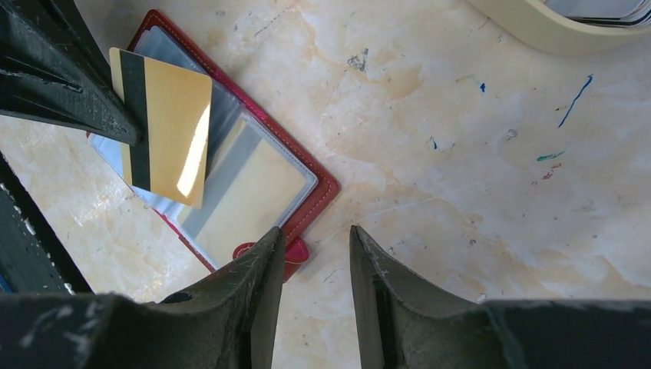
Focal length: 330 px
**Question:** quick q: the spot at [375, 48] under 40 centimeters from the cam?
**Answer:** Yes.

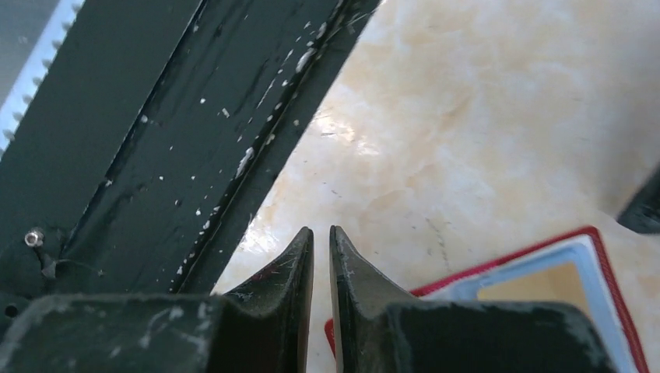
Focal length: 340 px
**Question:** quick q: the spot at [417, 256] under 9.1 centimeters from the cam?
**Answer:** No.

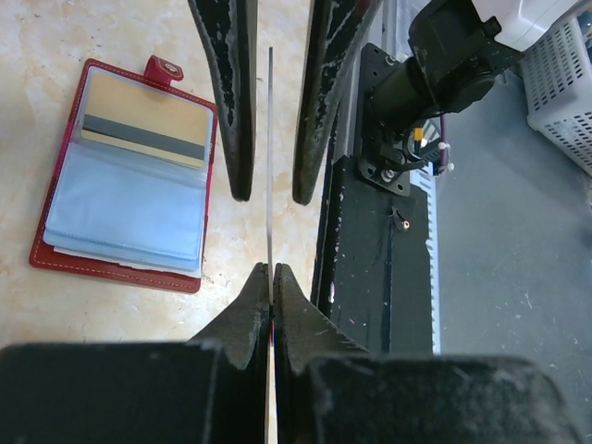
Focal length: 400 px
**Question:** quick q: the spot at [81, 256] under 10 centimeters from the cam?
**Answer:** No.

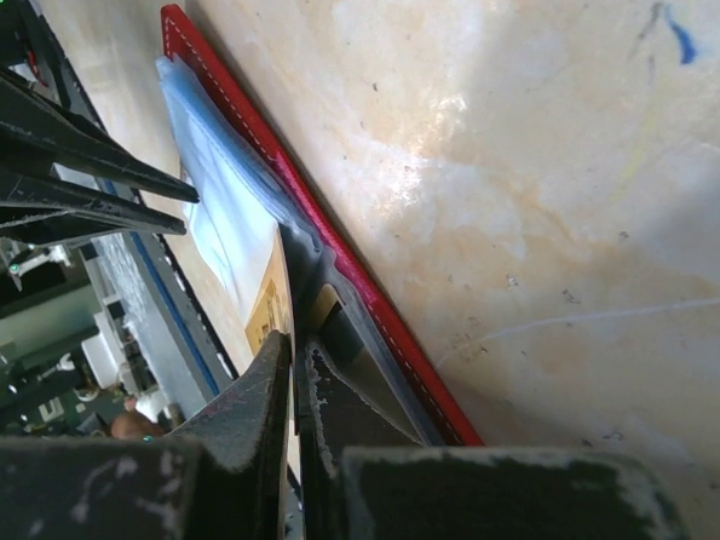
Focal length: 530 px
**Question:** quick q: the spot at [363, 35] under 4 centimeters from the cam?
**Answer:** No.

